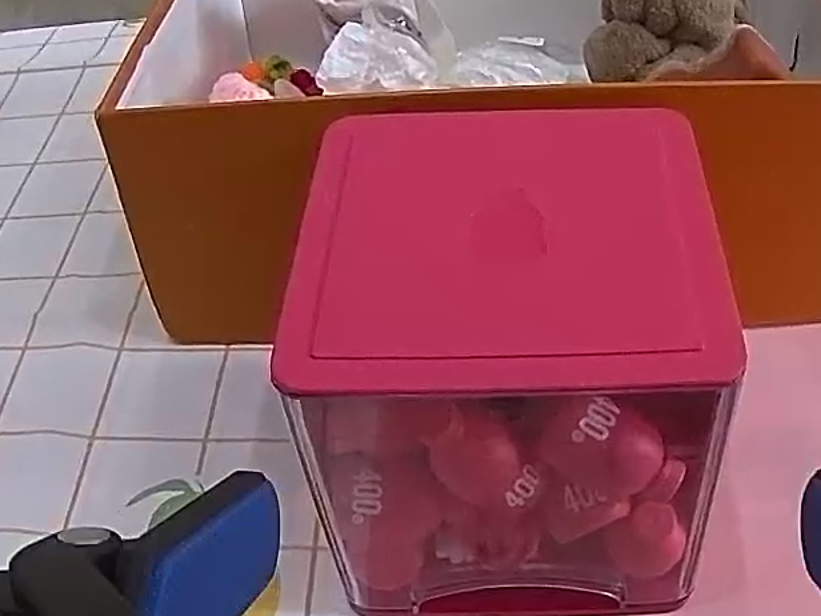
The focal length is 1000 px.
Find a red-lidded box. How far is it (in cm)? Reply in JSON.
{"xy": [508, 336], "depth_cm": 24.7}
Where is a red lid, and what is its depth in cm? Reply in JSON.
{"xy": [471, 252], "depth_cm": 27.0}
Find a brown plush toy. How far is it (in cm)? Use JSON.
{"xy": [671, 6], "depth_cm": 36.4}
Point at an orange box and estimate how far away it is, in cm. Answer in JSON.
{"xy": [212, 186], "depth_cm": 34.6}
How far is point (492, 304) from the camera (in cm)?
25.5
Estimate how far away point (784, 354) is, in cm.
39.6
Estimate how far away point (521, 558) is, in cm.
28.9
